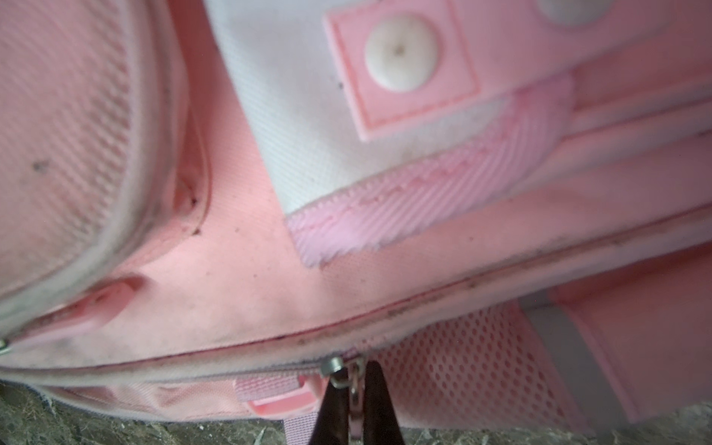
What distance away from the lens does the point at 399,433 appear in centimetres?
5.9

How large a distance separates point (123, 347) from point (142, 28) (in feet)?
0.291

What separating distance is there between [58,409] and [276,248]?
0.311m

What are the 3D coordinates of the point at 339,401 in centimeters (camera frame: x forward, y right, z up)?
(6.9, -0.5, -4.7)

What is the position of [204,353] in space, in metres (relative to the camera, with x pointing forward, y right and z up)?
(0.075, -0.046, -0.038)

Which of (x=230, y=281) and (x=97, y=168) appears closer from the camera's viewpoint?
(x=97, y=168)

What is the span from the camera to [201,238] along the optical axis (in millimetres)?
63

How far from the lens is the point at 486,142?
47 mm

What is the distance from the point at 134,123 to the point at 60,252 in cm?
3.0

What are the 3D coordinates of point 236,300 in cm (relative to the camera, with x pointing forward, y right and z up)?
(7.0, -3.4, -2.1)

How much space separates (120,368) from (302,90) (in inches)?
4.08

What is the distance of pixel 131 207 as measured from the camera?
0.150 feet

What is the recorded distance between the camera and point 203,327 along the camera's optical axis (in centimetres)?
7.5

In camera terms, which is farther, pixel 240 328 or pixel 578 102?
pixel 240 328

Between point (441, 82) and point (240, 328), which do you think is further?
point (240, 328)

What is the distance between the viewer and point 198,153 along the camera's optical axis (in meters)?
0.053

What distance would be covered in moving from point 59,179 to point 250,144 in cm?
3.3

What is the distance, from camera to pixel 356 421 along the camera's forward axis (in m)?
0.064

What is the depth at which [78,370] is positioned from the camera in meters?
0.087

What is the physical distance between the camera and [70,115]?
1.73 inches
